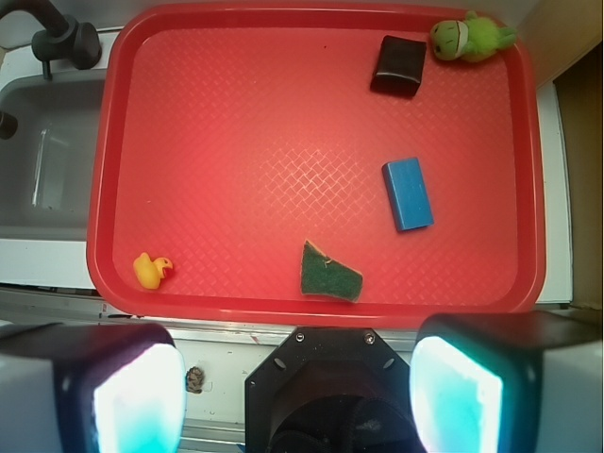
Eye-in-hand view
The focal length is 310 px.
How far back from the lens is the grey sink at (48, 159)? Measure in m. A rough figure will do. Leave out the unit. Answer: 0.32
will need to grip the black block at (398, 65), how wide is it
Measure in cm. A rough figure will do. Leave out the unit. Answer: 4
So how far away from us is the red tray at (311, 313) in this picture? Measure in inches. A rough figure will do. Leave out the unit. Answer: 11
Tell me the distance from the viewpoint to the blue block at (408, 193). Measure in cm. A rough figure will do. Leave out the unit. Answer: 28
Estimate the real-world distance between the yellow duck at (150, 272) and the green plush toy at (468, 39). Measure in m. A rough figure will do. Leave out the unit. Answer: 0.37
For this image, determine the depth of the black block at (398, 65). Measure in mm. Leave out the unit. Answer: 293
